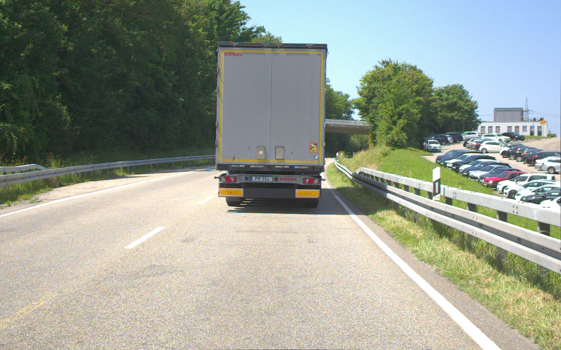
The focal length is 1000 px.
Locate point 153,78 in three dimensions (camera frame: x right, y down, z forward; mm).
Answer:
(-8471, -6215, 67573)

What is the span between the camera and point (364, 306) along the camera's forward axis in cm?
1026

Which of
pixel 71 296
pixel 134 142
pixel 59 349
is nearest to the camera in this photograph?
pixel 59 349

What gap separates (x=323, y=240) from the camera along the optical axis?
17.7 m

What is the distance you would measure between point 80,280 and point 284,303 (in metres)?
2.83

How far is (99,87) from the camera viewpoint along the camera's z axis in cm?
6034

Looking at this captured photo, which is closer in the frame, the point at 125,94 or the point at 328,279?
the point at 328,279

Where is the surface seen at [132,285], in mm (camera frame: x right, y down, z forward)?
(-1661, 1300, 11404)

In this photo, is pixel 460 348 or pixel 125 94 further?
pixel 125 94

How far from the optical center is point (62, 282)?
11.7 meters

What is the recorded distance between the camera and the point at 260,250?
15.9 metres

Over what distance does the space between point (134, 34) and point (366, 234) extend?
46641 millimetres

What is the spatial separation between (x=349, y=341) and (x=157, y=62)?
196 feet

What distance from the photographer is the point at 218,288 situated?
11287 millimetres

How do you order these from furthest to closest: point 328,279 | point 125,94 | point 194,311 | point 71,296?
point 125,94, point 328,279, point 71,296, point 194,311

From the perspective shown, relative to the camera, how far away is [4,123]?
144 feet

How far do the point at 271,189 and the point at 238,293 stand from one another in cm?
1319

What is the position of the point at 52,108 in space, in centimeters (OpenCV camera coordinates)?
(-1189, -331, 5269)

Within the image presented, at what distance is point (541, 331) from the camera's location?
347 inches

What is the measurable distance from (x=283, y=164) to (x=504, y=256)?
10.5 m

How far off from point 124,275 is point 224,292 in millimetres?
1839

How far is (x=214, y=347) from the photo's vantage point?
8.03 metres

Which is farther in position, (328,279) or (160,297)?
(328,279)
